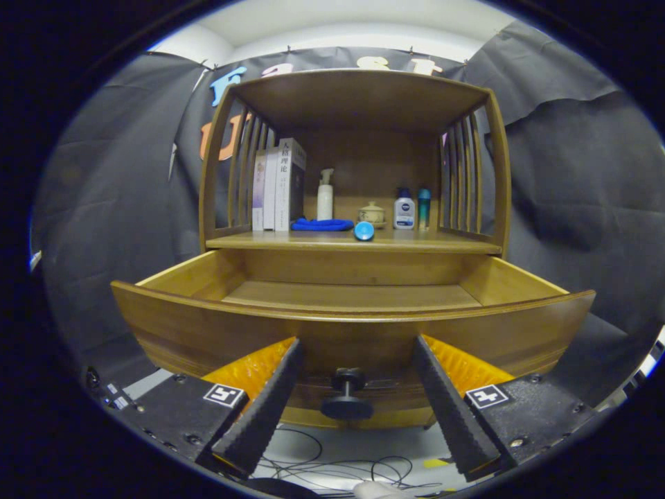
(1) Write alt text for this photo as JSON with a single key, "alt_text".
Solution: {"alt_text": "Fisheye view of a wooden cabinet with books and bottles on its shelf and an empty pulled-out drawer, with gripper jaws in the foreground"}
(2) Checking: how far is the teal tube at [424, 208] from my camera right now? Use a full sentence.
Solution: The camera depth at the teal tube at [424, 208] is 0.620m.
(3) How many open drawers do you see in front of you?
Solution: One
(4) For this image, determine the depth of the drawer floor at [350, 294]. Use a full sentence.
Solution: Relative to the camera, the drawer floor at [350, 294] sits at a depth of 0.421m.
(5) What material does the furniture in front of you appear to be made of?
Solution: Wood
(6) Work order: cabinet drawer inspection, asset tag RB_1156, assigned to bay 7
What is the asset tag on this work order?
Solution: RB_1156
